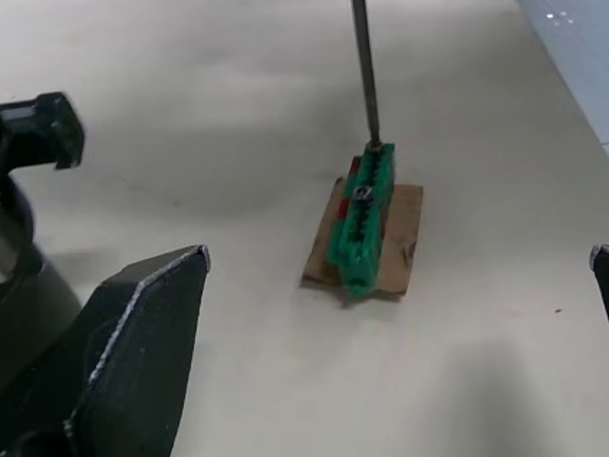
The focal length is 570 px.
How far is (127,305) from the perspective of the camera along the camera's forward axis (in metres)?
0.075

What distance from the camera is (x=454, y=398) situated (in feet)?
0.417

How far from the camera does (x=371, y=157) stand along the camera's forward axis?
0.159 meters

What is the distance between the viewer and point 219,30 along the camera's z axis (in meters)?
0.230

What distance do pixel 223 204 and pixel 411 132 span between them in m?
0.064

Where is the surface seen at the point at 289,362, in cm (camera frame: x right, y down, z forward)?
(-0.3, 3.2, 13.8)

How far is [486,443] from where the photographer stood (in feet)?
0.394

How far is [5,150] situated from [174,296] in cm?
4.3

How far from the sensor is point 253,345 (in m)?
0.142

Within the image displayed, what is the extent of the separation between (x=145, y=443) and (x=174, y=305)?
0.85 inches

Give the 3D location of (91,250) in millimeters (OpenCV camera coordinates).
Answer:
(-60, 6, 166)

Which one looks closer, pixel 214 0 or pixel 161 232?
pixel 161 232

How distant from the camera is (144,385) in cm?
7.5

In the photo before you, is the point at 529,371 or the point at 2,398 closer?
the point at 2,398

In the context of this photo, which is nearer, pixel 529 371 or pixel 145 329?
pixel 145 329

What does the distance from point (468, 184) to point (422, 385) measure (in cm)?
6.5

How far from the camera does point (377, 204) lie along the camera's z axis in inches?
5.74

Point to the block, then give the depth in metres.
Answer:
(361, 220), 0.144 metres
